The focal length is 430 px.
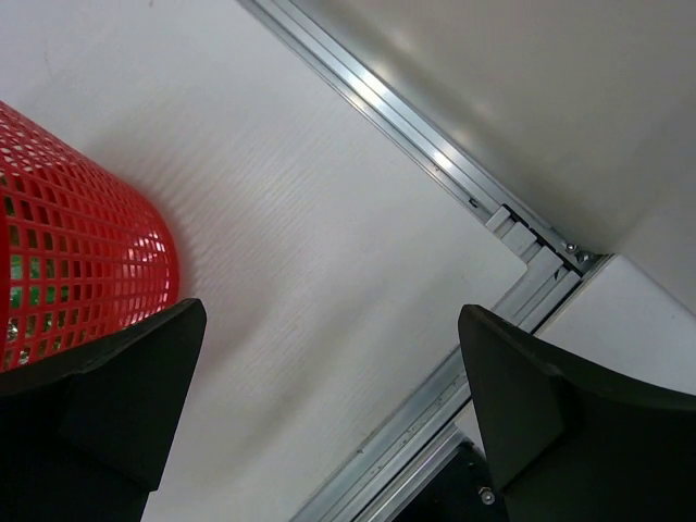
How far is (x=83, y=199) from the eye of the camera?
20.1 centimetres

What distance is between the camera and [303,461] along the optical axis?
33.8 cm

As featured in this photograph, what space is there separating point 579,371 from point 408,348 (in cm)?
25.4

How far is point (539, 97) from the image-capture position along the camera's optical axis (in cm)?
32.6

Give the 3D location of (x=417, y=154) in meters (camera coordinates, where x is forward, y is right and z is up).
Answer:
(0.357, 0.058, 0.094)

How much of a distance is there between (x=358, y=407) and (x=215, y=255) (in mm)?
167

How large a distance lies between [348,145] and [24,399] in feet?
0.998

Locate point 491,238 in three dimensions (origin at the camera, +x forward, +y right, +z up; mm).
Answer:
(337, 113, 23)

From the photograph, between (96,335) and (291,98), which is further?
(291,98)

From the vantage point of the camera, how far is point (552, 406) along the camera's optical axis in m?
0.082

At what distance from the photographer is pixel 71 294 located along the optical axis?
0.577ft

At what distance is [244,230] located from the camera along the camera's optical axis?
34.5 cm

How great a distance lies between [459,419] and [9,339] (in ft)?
0.972

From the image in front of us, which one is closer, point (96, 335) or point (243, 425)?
point (96, 335)

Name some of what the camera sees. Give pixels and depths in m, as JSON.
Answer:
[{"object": "aluminium rail", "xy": [457, 175], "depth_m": 0.360}]

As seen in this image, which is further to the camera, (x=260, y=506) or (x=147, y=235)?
(x=260, y=506)

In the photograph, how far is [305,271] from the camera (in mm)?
342

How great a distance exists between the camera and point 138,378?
10.5 cm
